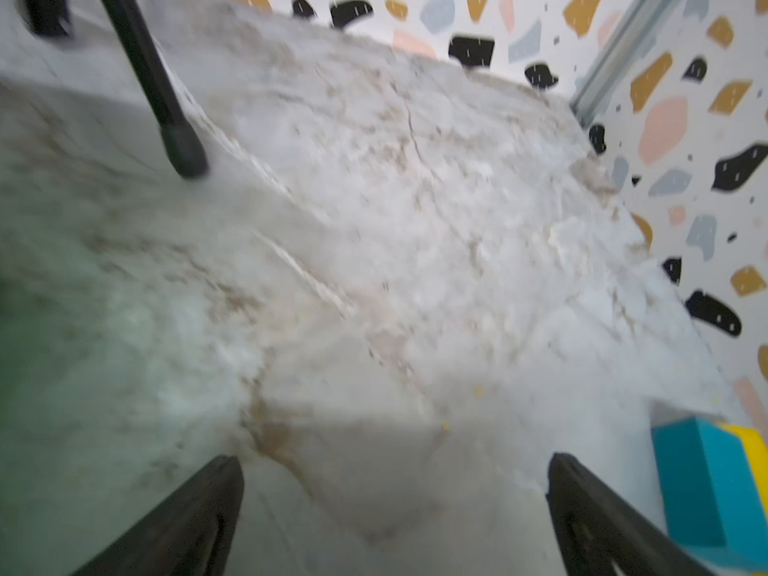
### Relative to my fingertips, how far to the side is the small blue-and-yellow block @ (719, 489)? Report lengths in metres.
0.137 right

### Tell me whether the hand should shift up or down, as the wrist camera sees it, to point at the small blue-and-yellow block @ (719, 489).
down

### Tell me the distance from the viewpoint to the small blue-and-yellow block @ (719, 489). Report lengths in metres. Just the number.
0.136

